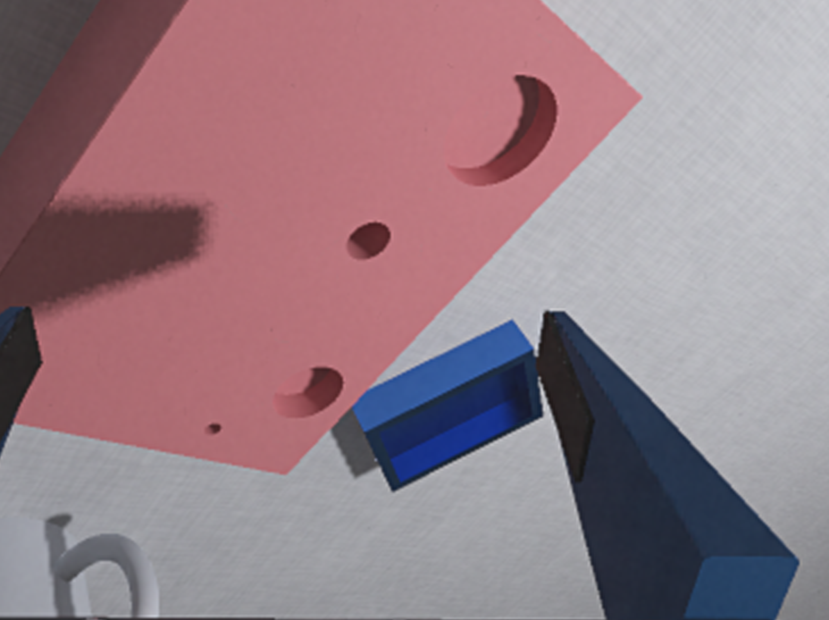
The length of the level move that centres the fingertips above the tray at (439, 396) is 19.9 cm.
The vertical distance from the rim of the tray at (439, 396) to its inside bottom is 1.3 cm.
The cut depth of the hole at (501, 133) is 0.9 cm.
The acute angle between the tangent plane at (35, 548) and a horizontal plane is 89 degrees.
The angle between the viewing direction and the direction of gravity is 52 degrees.
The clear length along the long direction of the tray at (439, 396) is 6.9 cm.
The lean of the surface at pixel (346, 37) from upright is 90 degrees.
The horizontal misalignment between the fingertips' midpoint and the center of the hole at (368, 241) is 4.8 cm.
